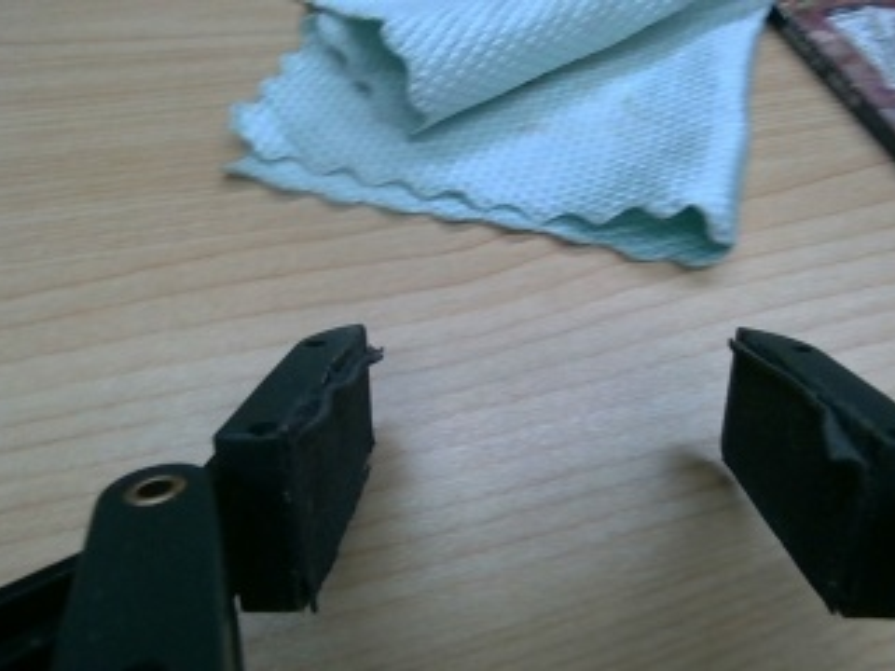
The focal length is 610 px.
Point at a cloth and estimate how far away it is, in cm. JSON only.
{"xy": [532, 116], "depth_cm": 15.5}
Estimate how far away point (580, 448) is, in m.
0.107
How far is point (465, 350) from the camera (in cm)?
11.8
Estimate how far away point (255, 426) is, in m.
0.066
